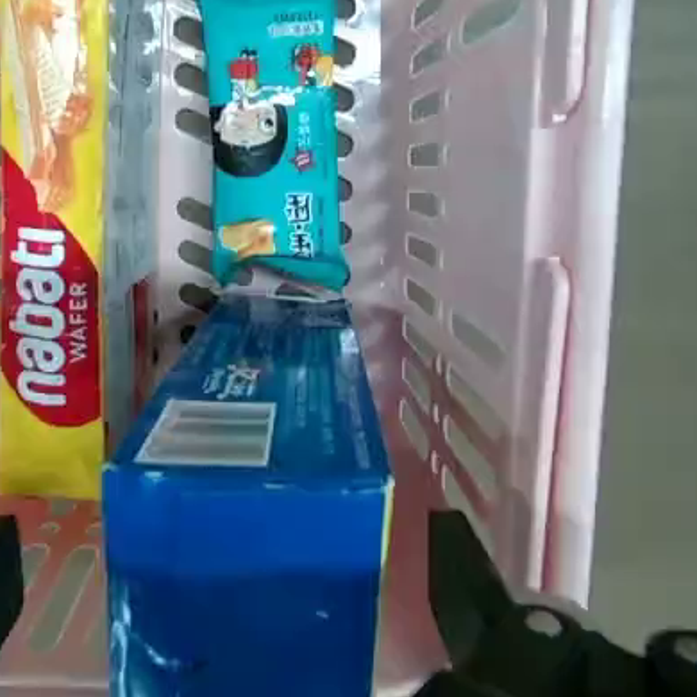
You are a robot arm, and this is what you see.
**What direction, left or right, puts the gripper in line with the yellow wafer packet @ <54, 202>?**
left

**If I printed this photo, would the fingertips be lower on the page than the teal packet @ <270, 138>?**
yep

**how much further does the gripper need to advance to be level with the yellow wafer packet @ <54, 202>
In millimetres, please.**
49 millimetres

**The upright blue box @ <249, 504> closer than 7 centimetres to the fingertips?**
yep

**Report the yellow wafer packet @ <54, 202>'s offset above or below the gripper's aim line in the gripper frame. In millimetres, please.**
up by 70 millimetres

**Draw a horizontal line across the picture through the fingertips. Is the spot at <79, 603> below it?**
yep

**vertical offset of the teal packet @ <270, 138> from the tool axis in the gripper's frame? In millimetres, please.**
up by 92 millimetres

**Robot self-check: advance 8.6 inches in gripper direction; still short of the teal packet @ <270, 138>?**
nope

